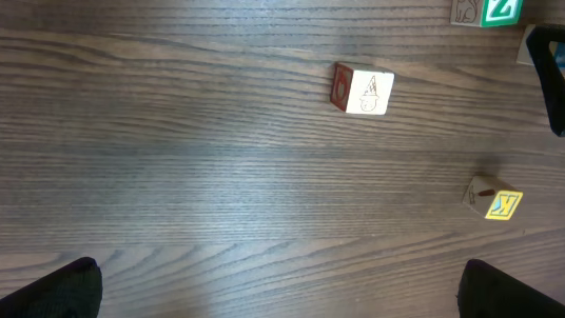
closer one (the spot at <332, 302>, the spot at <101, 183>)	The spot at <101, 183>
